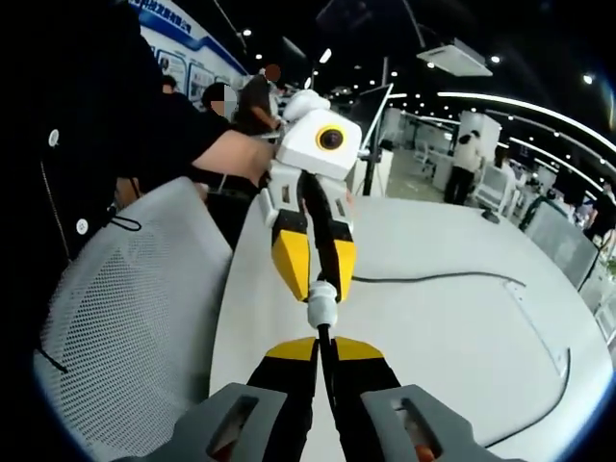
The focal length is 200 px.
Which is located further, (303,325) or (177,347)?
(303,325)

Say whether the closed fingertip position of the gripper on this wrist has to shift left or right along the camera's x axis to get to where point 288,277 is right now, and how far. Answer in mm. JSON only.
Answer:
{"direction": "left", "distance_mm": 22}

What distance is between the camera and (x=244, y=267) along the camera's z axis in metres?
0.332

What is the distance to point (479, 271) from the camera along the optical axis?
0.359m

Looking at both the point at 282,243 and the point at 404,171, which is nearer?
the point at 282,243

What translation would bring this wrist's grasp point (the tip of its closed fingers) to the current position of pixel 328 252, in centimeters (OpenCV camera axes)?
(0.5, -5.2, 2.9)

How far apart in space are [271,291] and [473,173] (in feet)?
11.441

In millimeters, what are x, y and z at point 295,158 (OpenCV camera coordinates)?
(-19, -73, 174)

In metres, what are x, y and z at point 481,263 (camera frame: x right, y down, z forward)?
(0.417, 0.060, 0.387)

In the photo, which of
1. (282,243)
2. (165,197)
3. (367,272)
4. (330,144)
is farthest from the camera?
(367,272)

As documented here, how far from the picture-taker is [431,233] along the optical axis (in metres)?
0.486

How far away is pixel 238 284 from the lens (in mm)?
297

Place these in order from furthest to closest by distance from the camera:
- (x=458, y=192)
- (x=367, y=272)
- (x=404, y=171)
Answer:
1. (x=404, y=171)
2. (x=458, y=192)
3. (x=367, y=272)

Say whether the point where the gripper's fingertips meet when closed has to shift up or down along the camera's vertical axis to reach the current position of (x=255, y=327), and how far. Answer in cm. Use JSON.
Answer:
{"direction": "down", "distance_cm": 5.2}

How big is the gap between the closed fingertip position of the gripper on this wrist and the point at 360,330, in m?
0.145

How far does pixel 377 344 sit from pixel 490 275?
35.7 cm

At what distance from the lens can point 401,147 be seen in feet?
14.767

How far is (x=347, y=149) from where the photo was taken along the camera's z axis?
0.174 meters

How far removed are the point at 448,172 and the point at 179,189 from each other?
3.982 metres

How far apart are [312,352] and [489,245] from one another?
65.6 centimetres

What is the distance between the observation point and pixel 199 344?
0.683 ft

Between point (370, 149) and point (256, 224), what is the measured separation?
50.3cm

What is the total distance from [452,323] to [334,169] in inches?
11.35

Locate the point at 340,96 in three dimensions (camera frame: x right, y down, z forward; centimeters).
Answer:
(57.8, -344.2, 402.9)

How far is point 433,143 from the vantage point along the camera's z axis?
4.090 metres

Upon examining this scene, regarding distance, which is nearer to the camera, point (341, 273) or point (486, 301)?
point (341, 273)

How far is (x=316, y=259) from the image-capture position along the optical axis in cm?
36.2
